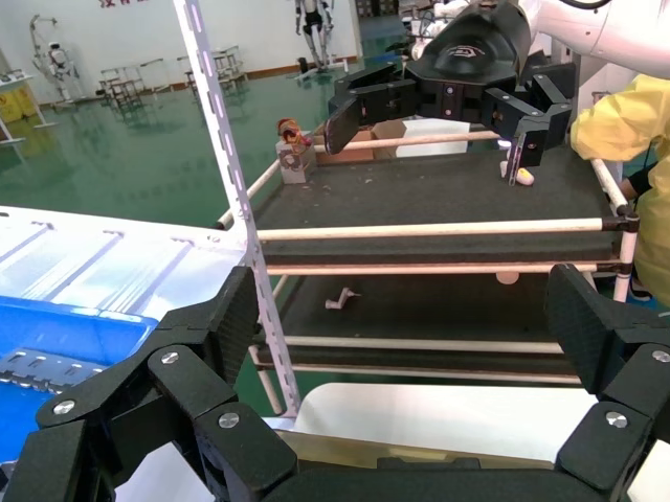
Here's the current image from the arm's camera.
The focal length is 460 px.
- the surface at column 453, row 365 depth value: 4.2 feet.
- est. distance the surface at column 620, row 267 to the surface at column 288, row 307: 3.3 feet.
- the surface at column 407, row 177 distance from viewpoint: 4.8 feet.
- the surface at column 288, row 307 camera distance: 5.1 feet.
